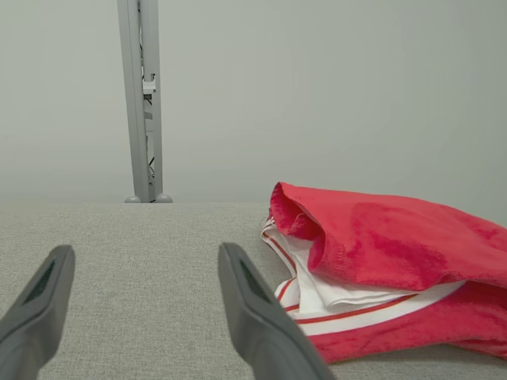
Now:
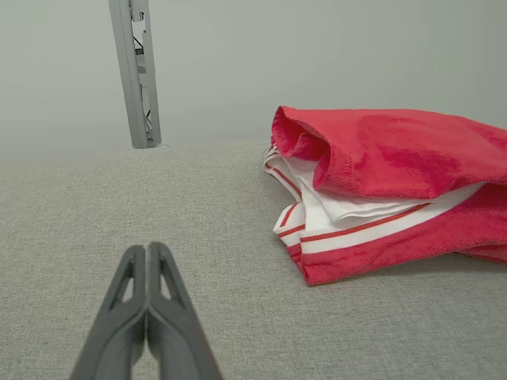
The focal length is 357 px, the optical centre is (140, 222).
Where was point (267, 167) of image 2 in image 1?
[265, 236]
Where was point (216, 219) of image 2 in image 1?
[213, 287]
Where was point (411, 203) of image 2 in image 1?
[400, 293]
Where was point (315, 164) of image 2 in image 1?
[311, 243]
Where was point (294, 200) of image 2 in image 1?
[289, 274]
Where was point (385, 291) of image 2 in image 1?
[374, 378]
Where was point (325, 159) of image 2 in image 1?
[320, 241]
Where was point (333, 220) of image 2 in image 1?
[325, 305]
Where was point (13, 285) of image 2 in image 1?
hidden
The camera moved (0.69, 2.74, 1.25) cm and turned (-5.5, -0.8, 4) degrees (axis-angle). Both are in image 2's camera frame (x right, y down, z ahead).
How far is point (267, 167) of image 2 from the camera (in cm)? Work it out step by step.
Match in image 1: (265, 236)
Lens distortion: small
With the camera's turn undone = (265, 236) rotated by (5.5, 0.8, -4) degrees = (270, 193)
Shift in y = 193 - 167 = 26 px
Pixels from centre = 193 - 222 = -29 px
Depth = (focal length * move down - pixels from centre * move ahead) / shift = (357 * 2.74 - (-29) * 1.25) / 26 = (978.18 - (-36.25)) / 26 = 1014.43 / 26 = 39.0 cm
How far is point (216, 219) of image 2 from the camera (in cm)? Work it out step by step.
Match in image 1: (213, 287)
Lens distortion: small
With the camera's turn undone = (213, 287) rotated by (5.5, 0.8, -4) degrees = (220, 247)
Shift in y = 247 - 219 = 28 px
Pixels from centre = 247 - 222 = 25 px
Depth = (focal length * move down - pixels from centre * move ahead) / shift = (357 * 2.74 - 25 * 1.25) / 28 = (978.18 - 31.25) / 28 = 946.93 / 28 = 33.8 cm
